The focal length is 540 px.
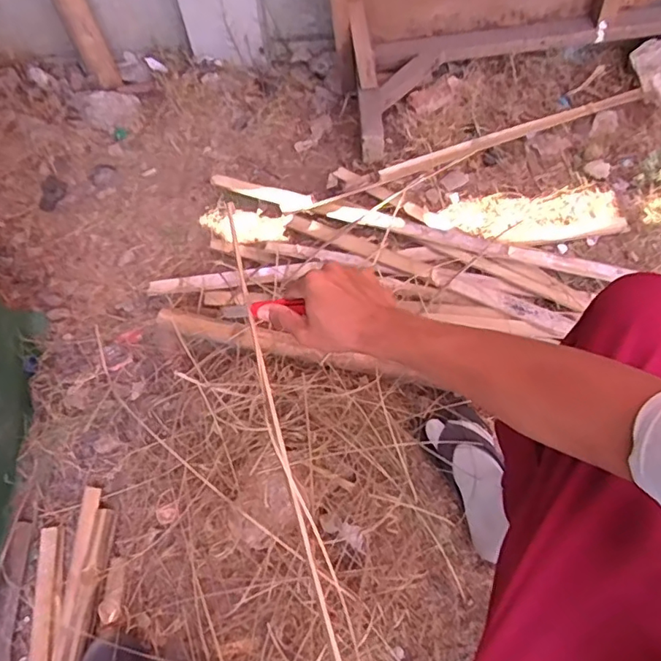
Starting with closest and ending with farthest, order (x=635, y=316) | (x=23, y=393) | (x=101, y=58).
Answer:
(x=635, y=316)
(x=23, y=393)
(x=101, y=58)

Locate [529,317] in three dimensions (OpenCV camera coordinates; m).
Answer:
(0.338, -0.021, 0.910)

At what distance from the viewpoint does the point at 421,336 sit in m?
0.48

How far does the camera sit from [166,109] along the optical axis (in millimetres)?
1304

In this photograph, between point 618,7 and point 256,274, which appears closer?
point 256,274

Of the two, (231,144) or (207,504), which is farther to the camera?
(231,144)

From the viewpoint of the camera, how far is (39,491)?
86.3cm

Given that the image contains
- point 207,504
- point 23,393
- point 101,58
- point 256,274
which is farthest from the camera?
point 101,58

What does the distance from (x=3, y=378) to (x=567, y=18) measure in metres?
1.34

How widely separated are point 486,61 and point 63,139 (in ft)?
3.28

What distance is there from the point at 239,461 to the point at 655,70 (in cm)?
128.3

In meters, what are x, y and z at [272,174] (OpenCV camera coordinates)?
(-0.121, -0.329, 1.186)

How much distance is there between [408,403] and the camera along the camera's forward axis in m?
0.86

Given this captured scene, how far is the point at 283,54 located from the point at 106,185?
0.55 meters

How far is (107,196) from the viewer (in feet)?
4.00

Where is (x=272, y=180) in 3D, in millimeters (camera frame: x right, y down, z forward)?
(-120, -311, 1158)

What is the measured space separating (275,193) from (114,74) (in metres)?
0.59

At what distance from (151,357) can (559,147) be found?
0.96m

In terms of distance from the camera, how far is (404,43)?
4.102 feet

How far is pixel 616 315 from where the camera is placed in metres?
0.47

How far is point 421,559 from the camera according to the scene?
0.79 m

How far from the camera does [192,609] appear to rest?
0.76m
